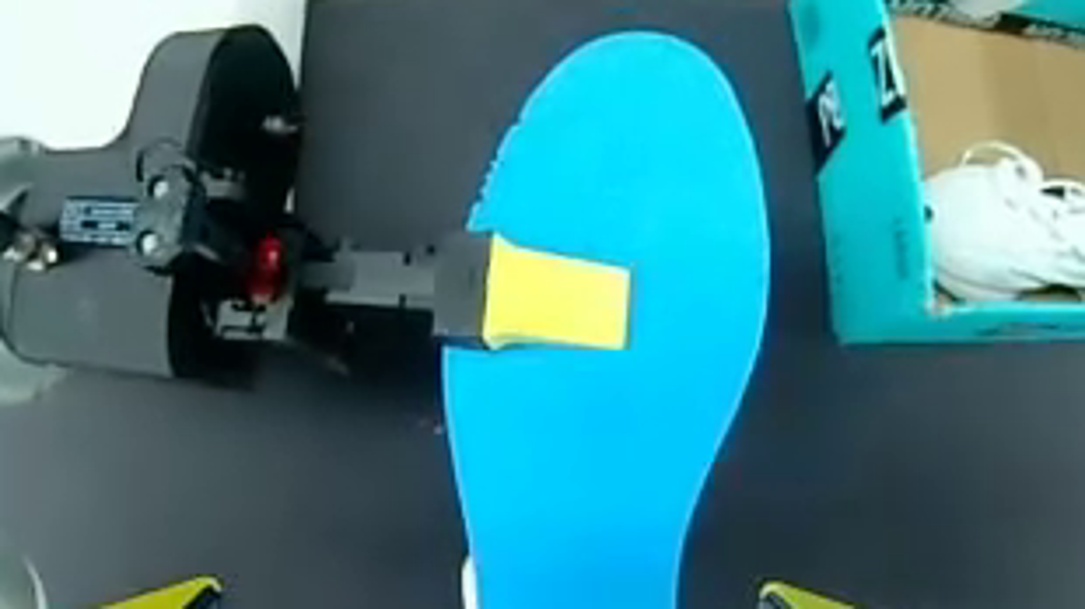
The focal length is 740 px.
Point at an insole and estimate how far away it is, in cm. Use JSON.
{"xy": [624, 166], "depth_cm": 20.7}
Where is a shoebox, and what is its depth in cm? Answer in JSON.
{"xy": [953, 33], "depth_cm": 52.3}
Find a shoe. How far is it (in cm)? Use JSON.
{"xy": [1006, 229], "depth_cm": 43.4}
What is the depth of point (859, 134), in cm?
43.5
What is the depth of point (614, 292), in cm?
19.7
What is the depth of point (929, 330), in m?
0.445
